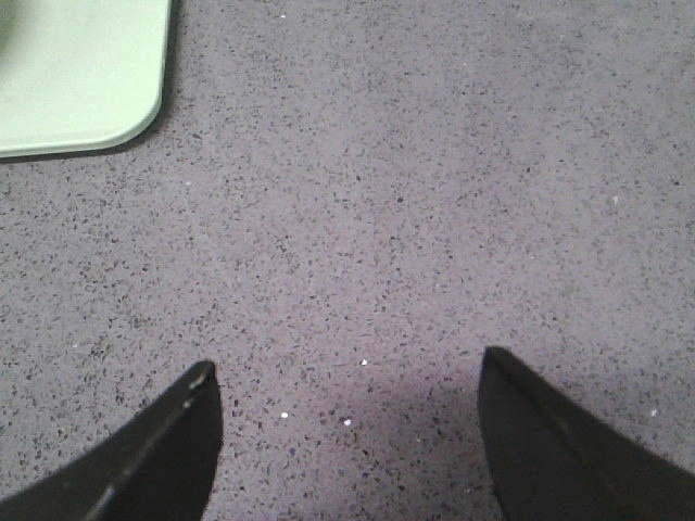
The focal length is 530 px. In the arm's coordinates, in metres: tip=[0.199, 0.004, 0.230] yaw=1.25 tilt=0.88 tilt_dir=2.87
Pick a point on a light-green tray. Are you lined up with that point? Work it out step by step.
Light-green tray: pixel (80, 60)
Spot straight below the gripper: (378, 472)
Error right in the picture ~ -0.178 m
Error up in the picture ~ 0.247 m
Picture right, in the arm's axes = (cos(yaw), sin(yaw)) = (cos(1.25), sin(1.25)) = (0.315, 0.949)
Picture up, in the arm's axes = (-sin(yaw), cos(yaw)) = (-0.949, 0.315)
Move = error right * picture right + error up * picture up = -0.178 * (0.315, 0.949) + 0.247 * (-0.949, 0.315) = (-0.290, -0.091) m
Target = tip + move = (0.199, 0.004) + (-0.290, -0.091) = (-0.091, -0.087) m
Length of the move = sqrt((-0.290)**2 + (-0.091)**2) = 0.304 m
Lined up (within 0.02 m)? 0.304 >= 0.02, so no
